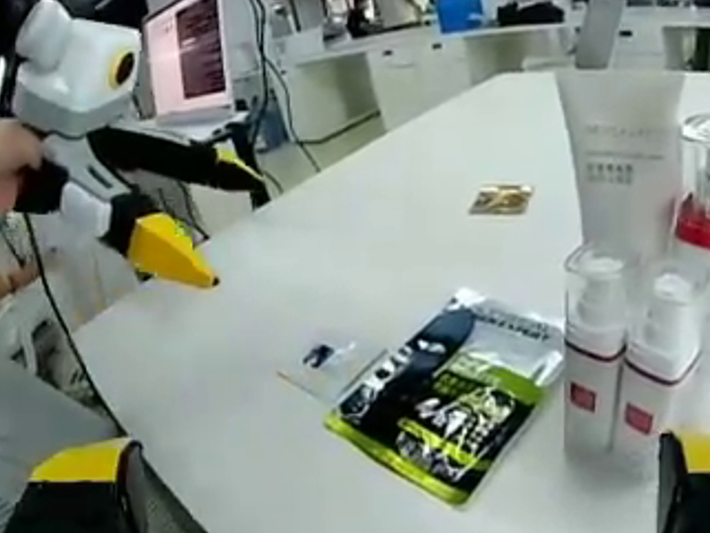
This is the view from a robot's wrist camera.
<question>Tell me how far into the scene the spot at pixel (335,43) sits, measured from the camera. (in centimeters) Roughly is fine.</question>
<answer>372</answer>
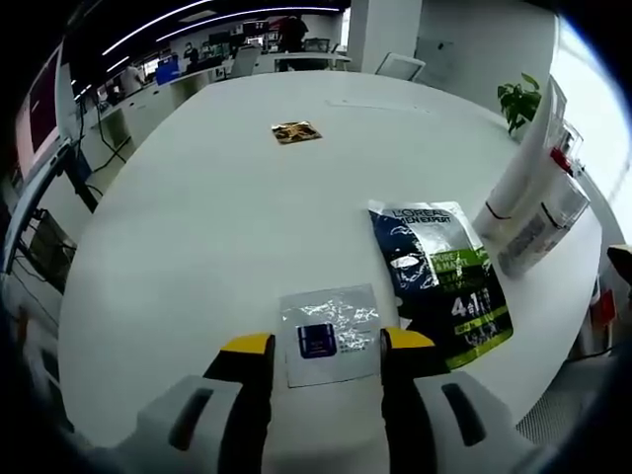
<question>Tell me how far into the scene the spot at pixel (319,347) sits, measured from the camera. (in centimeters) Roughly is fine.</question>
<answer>12</answer>
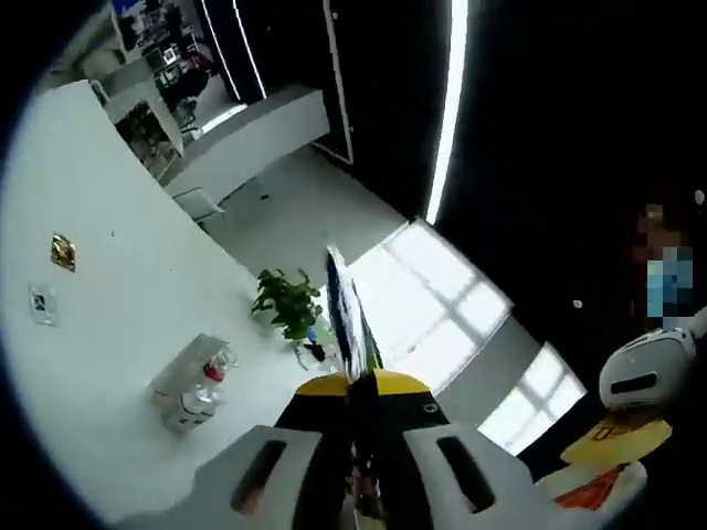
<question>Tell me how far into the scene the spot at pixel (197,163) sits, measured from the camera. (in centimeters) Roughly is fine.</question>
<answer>207</answer>
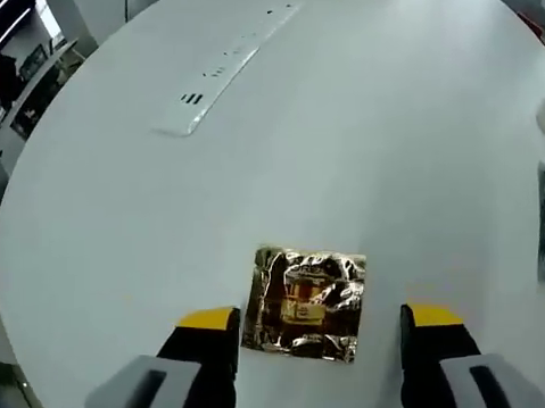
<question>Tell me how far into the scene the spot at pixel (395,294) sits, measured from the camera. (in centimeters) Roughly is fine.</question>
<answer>12</answer>
